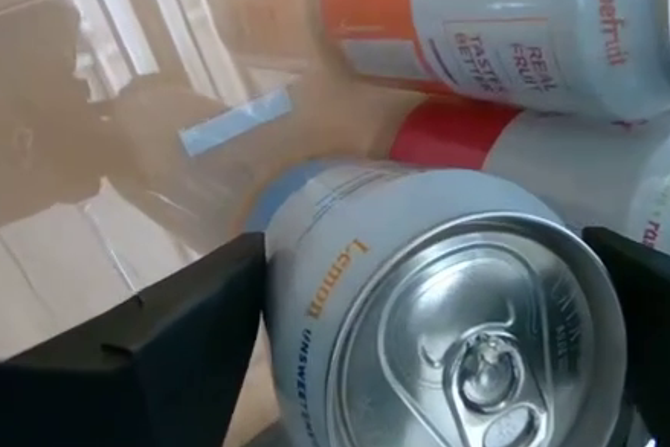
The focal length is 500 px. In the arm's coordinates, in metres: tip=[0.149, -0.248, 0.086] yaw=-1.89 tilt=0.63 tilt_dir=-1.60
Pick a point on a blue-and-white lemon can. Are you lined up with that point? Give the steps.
Blue-and-white lemon can: at (457, 313)
Going straight down, the gripper lands at: (419, 262)
Offset right in the image ≈ -0.013 m (measured in the arm's xy plane; from this camera angle, the point appears right of the landing spot)
Offset up in the image ≈ 0.002 m
Image right, in the arm's axes = (cos(yaw), sin(yaw)) = (cos(-1.89), sin(-1.89)) = (-0.314, -0.949)
Image up, in the arm's axes = (-sin(yaw), cos(yaw)) = (0.949, -0.314)
Move = offset right × image right + offset up × image up = -0.013 × (-0.314, -0.949) + 0.002 × (0.949, -0.314) = (0.006, 0.012) m
Goal = tip + move = (0.149, -0.248) + (0.006, 0.012) = (0.155, -0.236) m
Distance to move = √(0.006² + 0.012²) = 0.013 m
Lined up (within 0.02 m)? 0.013 < 0.02, so yes
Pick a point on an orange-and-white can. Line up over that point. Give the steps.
Orange-and-white can: at (502, 8)
Going straight down, the gripper lands at: (419, 262)
Offset right in the image ≈ 0.032 m
Offset up in the image ≈ 0.057 m
Image right, in the arm's axes = (cos(yaw), sin(yaw)) = (cos(-1.89), sin(-1.89)) = (-0.314, -0.949)
Image up, in the arm's axes = (-sin(yaw), cos(yaw)) = (0.949, -0.314)
Move = offset right × image right + offset up × image up = 0.032 × (-0.314, -0.949) + 0.057 × (0.949, -0.314) = (0.044, -0.048) m
Goal = tip + move = (0.149, -0.248) + (0.044, -0.048) = (0.193, -0.296) m
Distance to move = √(0.044² + (-0.048)²) = 0.065 m
Lined up before the move (within 0.02 m)? 0.065 ≥ 0.02, so no
